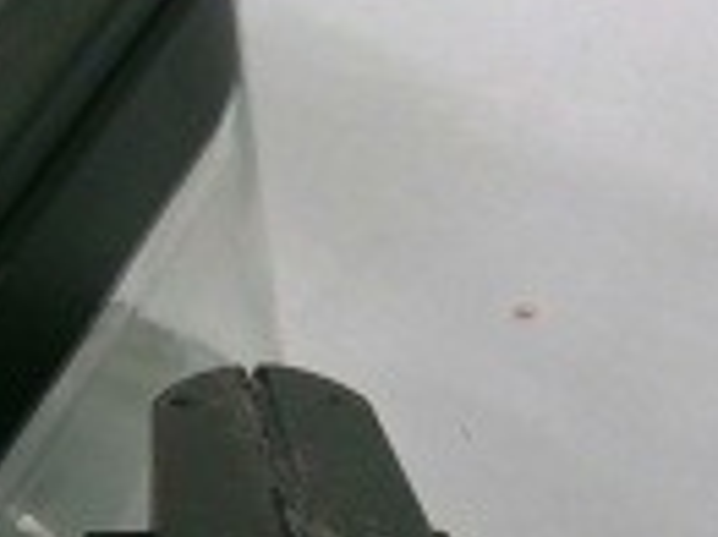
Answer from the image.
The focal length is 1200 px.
Prompt: quick check: point (671, 397) or point (304, 68) closer to cam?
Response: point (671, 397)

Prompt: How far apart, point to point, are point (380, 287) and point (654, 167)? (Unit: cm) Round it. Write numbers in words.
Response: four centimetres

Prompt: What is the range offset of point (654, 167) behind point (611, 457)? (Unit: cm) Round it. Write numbers in words.
Response: three centimetres

Prompt: Estimate how far from the lens point (550, 413) is. (Unit: cm) Round it. Write numbers in words.
Response: fifteen centimetres

Prompt: Compute the depth of point (380, 287) in camera coordinates. (Unit: cm) Round it. Write numbers in words.
Response: seventeen centimetres

Prompt: Can you tell how far point (200, 457) is from the camera? (Unit: cm) Round it. Write numbers in words.
Response: nine centimetres

